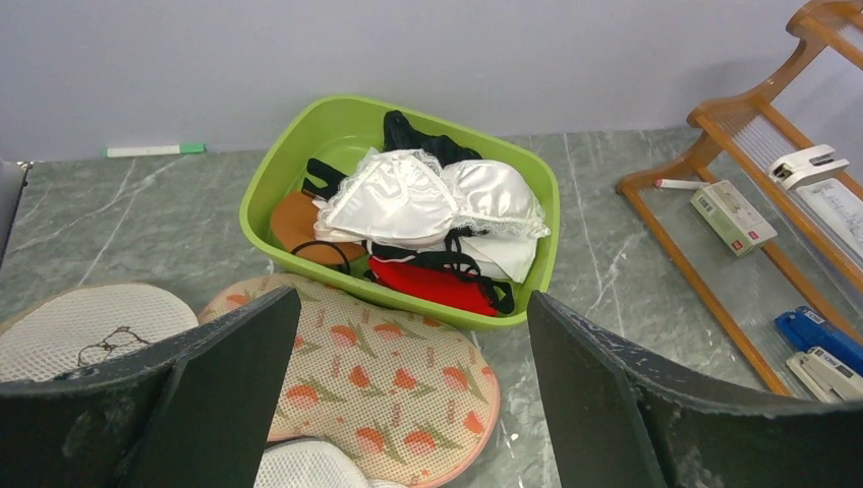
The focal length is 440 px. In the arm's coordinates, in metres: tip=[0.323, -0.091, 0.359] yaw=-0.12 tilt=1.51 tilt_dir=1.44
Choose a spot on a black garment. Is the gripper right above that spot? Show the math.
Black garment: at (403, 137)
Where the gripper would land: (370, 462)
Error right in the image ≈ 0.005 m
Error up in the image ≈ 0.366 m
Image right, in the arm's axes = (cos(yaw), sin(yaw)) = (cos(-0.12), sin(-0.12)) = (0.993, -0.120)
Image up, in the arm's axes = (-sin(yaw), cos(yaw)) = (0.120, 0.993)
Move = error right · image right + error up · image up = 0.005 · (0.993, -0.120) + 0.366 · (0.120, 0.993) = (0.049, 0.363) m
New position = tip + move = (0.323, -0.091) + (0.049, 0.363) = (0.372, 0.272) m
Distance to move = √(0.049² + 0.363²) = 0.366 m
Lined up (within 0.02 m)? 0.366 ≥ 0.02, so no
